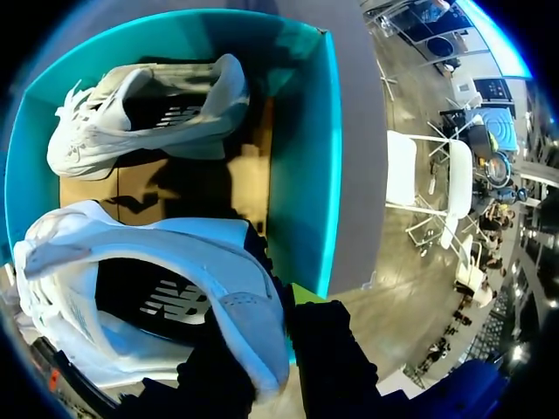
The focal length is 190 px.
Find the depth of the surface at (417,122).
Close to 140.0 cm.
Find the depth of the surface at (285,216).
Close to 18.8 cm.
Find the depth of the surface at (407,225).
Close to 151.9 cm.
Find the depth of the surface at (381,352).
Close to 198.7 cm.
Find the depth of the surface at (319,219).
Close to 12.6 cm.
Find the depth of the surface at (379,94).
Close to 28.1 cm.
